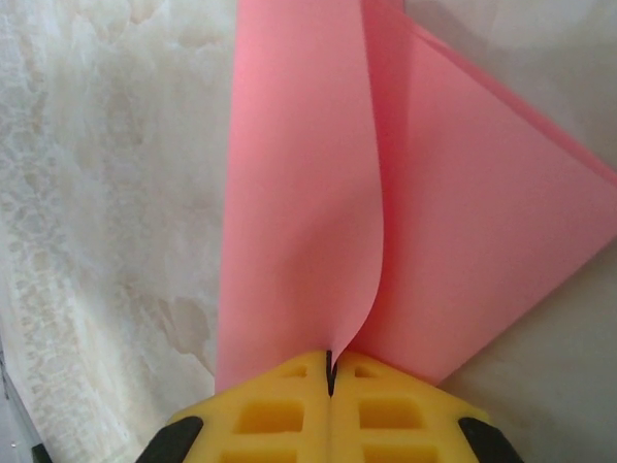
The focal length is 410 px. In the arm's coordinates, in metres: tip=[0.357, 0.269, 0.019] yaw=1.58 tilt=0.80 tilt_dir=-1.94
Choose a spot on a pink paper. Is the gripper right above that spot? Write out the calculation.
Pink paper: pixel (311, 174)
Where the gripper would land: (355, 360)
Offset right in the picture ≈ -0.010 m
Offset up in the picture ≈ 0.045 m
Picture right, in the arm's axes = (cos(yaw), sin(yaw)) = (cos(1.58), sin(1.58)) = (-0.009, 1.000)
Picture up, in the arm's axes = (-sin(yaw), cos(yaw)) = (-1.000, -0.009)
Move = offset right * picture right + offset up * picture up = -0.010 * (-0.009, 1.000) + 0.045 * (-1.000, -0.009) = (-0.045, -0.010) m
Target = tip + move = (0.357, 0.269) + (-0.045, -0.010) = (0.312, 0.259) m
Length of the move = sqrt((-0.045)^2 + (-0.010)^2) = 0.046 m
Lined up (within 0.02 m)? 0.046 >= 0.02, so no
